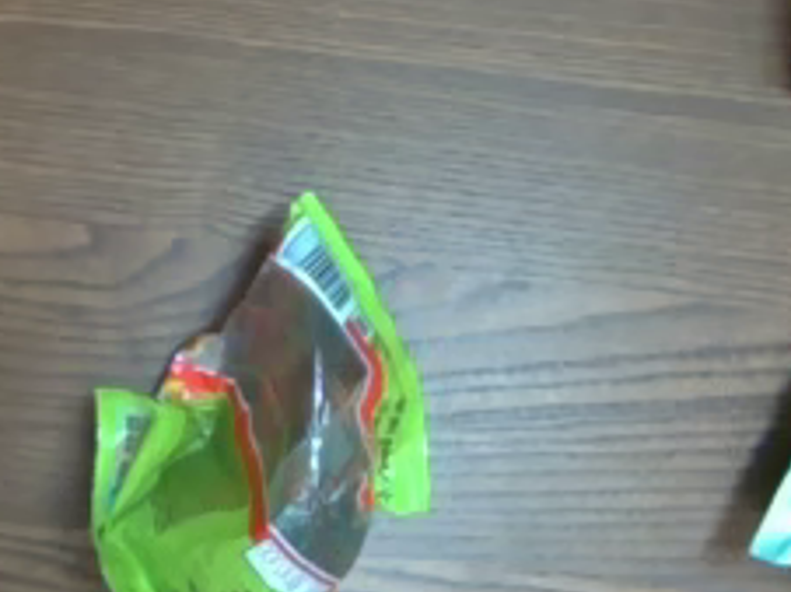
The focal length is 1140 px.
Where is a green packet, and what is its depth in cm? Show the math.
Position in the image: (253, 460)
Edges: (161, 380), (344, 573)
Size in pixels = sqrt((344 - 161)**2 + (573 - 380)**2) = 266 px
Real size ~ 10.3 cm
Depth = focal length * real size / size in pixels = 1140 * 10.3 / 266 = 44.1 cm
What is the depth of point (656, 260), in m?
0.493
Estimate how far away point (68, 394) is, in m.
0.466
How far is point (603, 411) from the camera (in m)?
0.476
